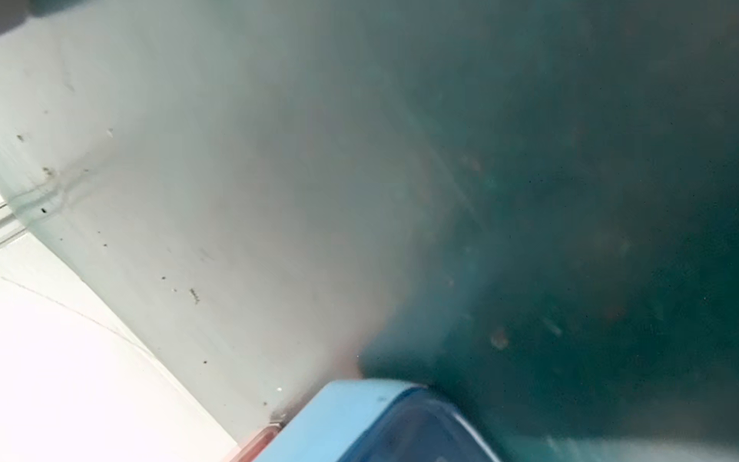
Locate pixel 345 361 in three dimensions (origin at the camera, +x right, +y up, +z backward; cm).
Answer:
(-0.6, -3.4, -14.7)

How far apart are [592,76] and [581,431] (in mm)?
58

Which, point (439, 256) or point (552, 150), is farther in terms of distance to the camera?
point (439, 256)

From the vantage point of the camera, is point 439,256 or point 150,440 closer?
point 439,256

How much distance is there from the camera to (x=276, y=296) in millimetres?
157

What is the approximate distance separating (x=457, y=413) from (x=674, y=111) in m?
0.077

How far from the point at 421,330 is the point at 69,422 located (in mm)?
746

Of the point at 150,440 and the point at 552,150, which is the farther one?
the point at 150,440

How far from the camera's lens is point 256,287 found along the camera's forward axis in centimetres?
16.6

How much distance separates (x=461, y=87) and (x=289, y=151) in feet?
0.149

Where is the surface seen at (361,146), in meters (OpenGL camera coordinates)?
(0.000, 0.012, -0.082)

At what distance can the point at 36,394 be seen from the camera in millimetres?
708

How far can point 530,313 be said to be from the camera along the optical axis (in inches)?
2.87

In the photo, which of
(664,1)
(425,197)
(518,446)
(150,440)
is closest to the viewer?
(664,1)

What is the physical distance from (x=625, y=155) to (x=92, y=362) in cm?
80.2

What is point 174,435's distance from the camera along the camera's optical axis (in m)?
0.743

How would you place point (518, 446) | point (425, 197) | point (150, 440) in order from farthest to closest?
point (150, 440), point (518, 446), point (425, 197)

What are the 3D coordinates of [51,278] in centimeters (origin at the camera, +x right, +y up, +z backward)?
(-39.9, -6.1, -74.6)

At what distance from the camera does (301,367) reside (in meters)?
0.187

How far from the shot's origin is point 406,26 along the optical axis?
0.062 m

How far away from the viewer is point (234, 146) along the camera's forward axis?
115mm

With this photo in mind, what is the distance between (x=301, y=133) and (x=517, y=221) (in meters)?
0.043

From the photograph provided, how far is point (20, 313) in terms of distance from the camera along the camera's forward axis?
725 mm
